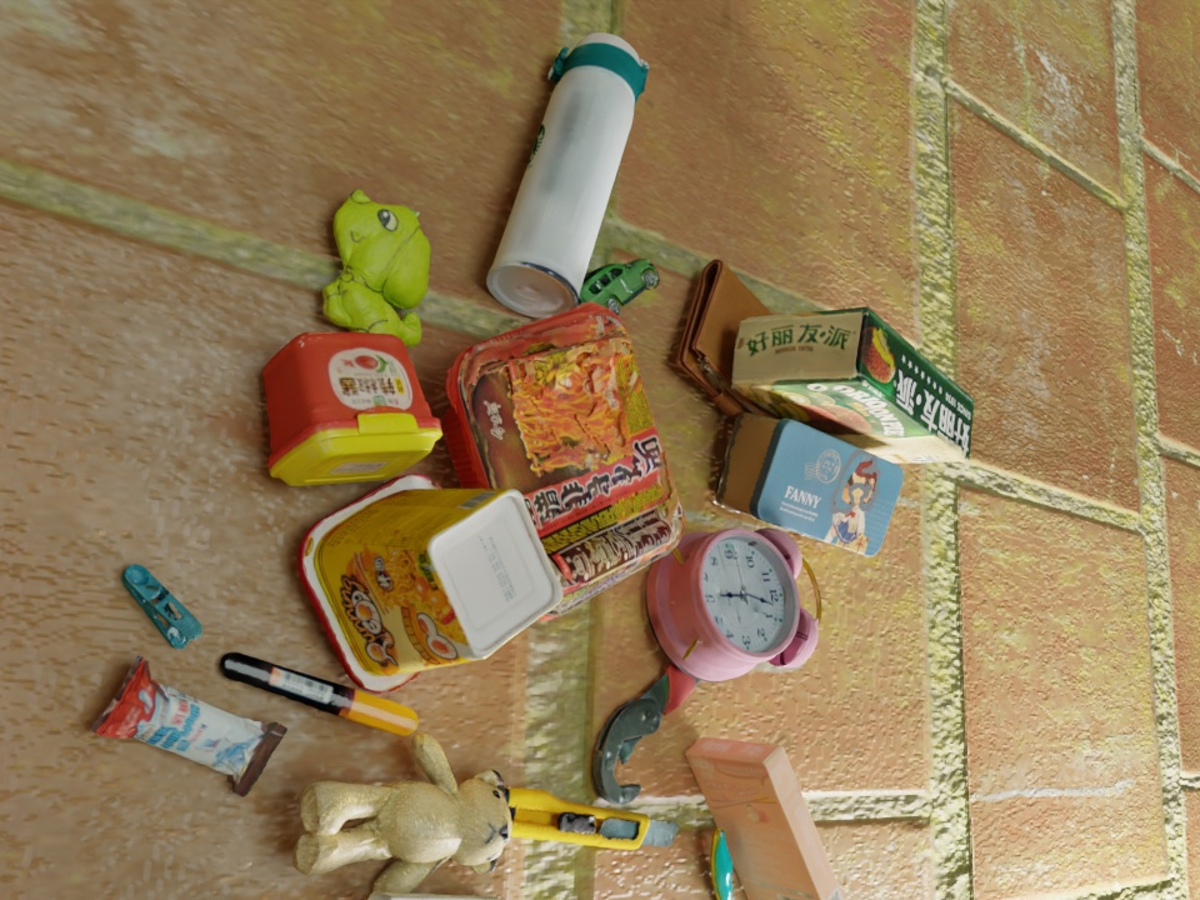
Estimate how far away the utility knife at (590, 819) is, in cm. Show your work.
Edges: (510, 810), (677, 832)
True span parallel to the image plane ≈ 11.9 cm
Span in the image = √((677 − 510)² + (832 − 810)²) = 168 px
Focal length ≈ 1150 px
Depth = focal length × true span / span in the image = 1150 × 11.9 / 168 = 81.5 cm
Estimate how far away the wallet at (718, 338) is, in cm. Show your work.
Edges: (730, 269), (714, 405)
True span parallel to the image plane ≈ 11.6 cm
Span in the image = √((730 − 714)² + (405 − 269)²) = 137 px
Depth = focal length × true span / span in the image = 1150 × 11.6 / 137 = 97.4 cm
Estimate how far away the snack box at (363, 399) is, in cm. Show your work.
Edges: (267, 422), (439, 422)
True span parallel to the image plane ≈ 10.3 cm
Span in the image = 439 − 267 = 172 px
Depth = focal length × true span / span in the image = 1150 × 10.3 / 172 = 68.9 cm
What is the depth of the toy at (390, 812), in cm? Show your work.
Edges: (300, 814), (512, 814)
True span parallel to the image plane ≈ 12.6 cm
Span in the image = 512 − 300 = 212 px
Depth = focal length × true span / span in the image = 1150 × 12.6 / 212 = 68.3 cm
